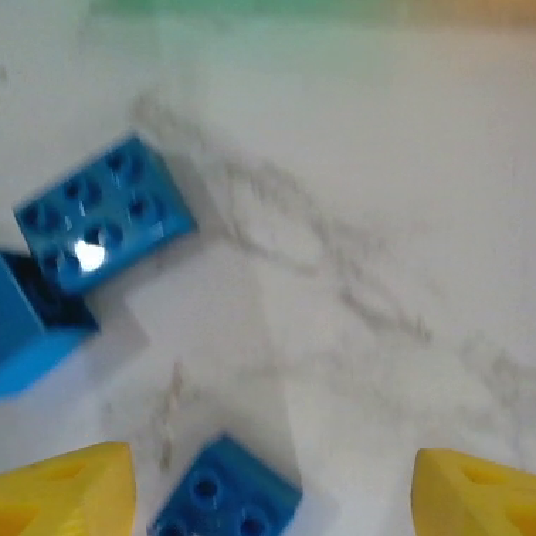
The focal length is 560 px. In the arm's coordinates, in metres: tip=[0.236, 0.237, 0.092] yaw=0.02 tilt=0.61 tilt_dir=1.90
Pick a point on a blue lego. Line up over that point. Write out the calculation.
Blue lego: at (231, 506)
Spot straight below the gripper: (329, 416)
Offset right in the image ≈ -0.024 m
Offset up in the image ≈ -0.023 m
Image right, in the arm's axes = (cos(yaw), sin(yaw)) = (cos(0.02), sin(0.02)) = (1.000, 0.020)
Image up, in the arm's axes = (-sin(yaw), cos(yaw)) = (-0.020, 1.000)
Move = offset right × image right + offset up × image up = -0.024 × (1.000, 0.020) + (-0.023) × (-0.020, 1.000) = (-0.024, -0.023) m
New position = tip + move = (0.236, 0.237) + (-0.024, -0.023) = (0.212, 0.214) m
Length of the move = √((-0.024)² + (-0.023)²) = 0.033 m
Already lined up (within 0.02 m)? 0.033 ≥ 0.02, so no
